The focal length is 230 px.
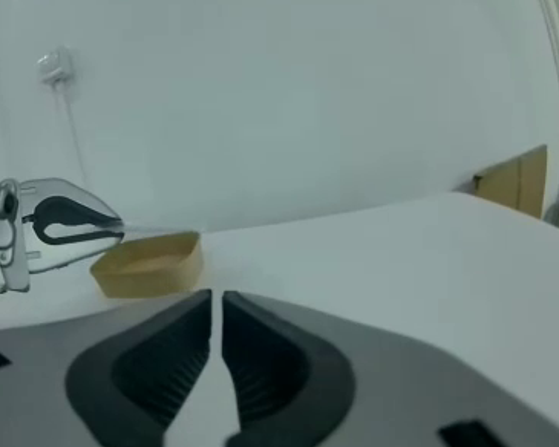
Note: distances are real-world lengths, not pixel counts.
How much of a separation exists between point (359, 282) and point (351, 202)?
0.33m

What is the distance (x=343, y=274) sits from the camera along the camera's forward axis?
1.053 ft

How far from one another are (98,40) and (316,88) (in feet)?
1.80

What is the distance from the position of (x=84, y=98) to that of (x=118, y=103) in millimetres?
103

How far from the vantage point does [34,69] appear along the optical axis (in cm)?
30.2

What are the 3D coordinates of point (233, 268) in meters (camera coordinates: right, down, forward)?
(-0.069, 0.071, 0.356)

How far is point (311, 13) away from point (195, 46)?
284 mm

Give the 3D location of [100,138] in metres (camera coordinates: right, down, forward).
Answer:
(-0.435, -0.197, 0.426)

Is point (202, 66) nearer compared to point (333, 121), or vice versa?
point (202, 66)

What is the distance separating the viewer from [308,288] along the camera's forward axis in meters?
0.30

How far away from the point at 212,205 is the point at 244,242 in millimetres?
170

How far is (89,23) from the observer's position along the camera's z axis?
0.30m

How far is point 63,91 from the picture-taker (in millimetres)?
353

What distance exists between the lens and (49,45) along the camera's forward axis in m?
0.29

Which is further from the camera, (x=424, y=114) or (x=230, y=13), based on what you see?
(x=424, y=114)

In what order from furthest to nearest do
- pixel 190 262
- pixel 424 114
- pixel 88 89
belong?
1. pixel 424 114
2. pixel 88 89
3. pixel 190 262

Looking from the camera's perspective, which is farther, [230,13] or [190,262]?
[230,13]

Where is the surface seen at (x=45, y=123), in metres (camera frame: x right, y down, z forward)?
(-0.619, -0.245, 0.373)

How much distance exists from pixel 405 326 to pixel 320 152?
16.14 inches

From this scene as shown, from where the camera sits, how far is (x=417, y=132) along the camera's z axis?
0.56 m

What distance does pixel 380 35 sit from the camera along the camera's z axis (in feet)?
1.47

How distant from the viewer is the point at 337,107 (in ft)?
1.64

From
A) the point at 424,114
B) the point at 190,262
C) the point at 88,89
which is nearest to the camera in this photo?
the point at 190,262
